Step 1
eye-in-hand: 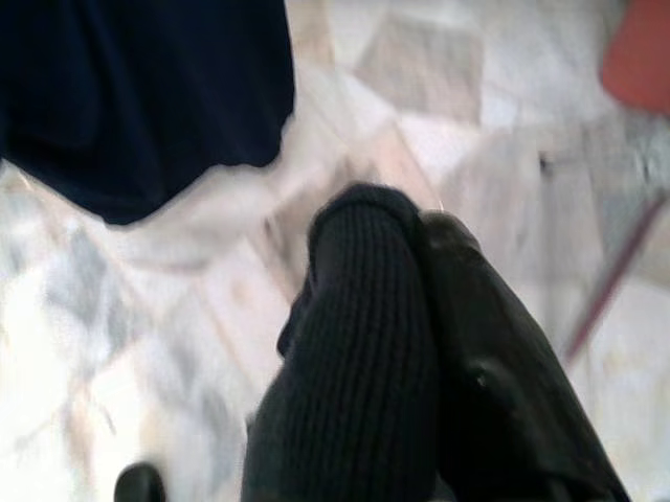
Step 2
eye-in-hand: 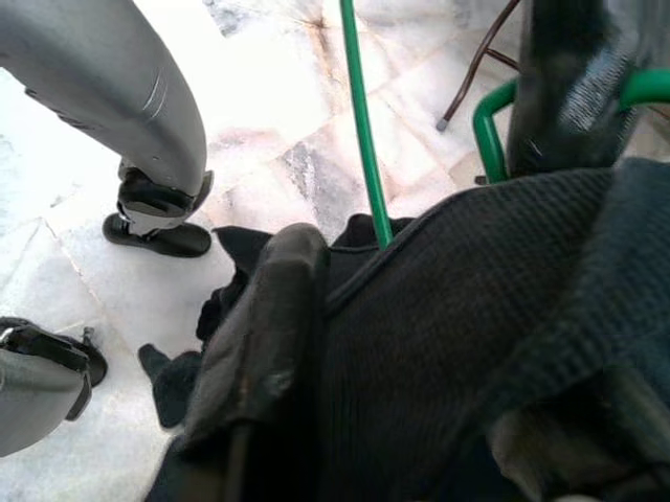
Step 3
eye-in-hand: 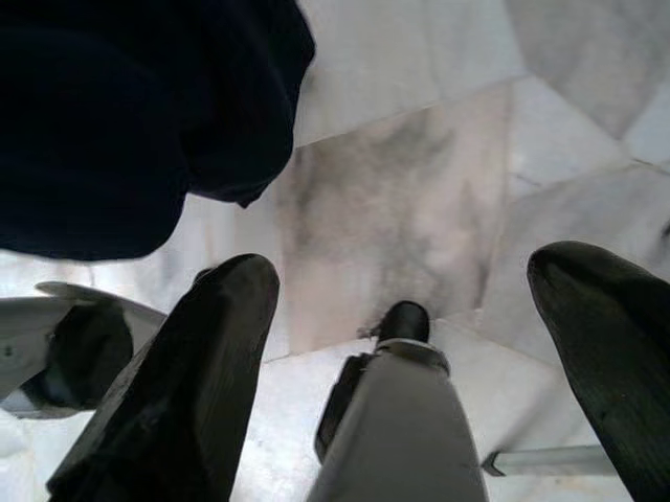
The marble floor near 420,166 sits 23.9 inches from the camera.
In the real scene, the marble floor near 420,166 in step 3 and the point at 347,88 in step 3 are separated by 6.3 inches, point to point.
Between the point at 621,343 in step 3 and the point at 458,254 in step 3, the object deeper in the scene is the point at 458,254 in step 3.
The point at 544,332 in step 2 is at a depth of 2.6 inches.
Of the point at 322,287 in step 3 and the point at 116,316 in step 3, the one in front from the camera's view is the point at 116,316 in step 3.
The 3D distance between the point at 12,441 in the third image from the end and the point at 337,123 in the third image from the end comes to 31.1 inches.
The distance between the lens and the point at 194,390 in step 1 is 26.9 inches.
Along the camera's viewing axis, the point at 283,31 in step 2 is 38.2 inches out.
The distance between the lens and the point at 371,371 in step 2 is 2.6 inches.
